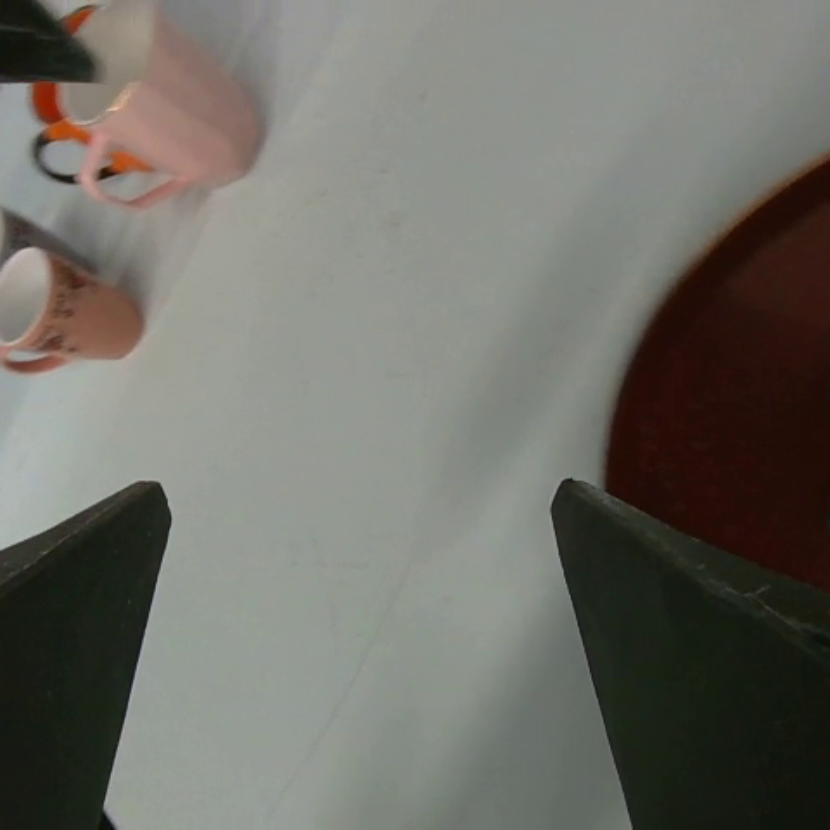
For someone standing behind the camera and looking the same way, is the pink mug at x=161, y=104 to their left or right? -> left
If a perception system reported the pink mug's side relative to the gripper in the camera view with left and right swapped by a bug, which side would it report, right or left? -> right
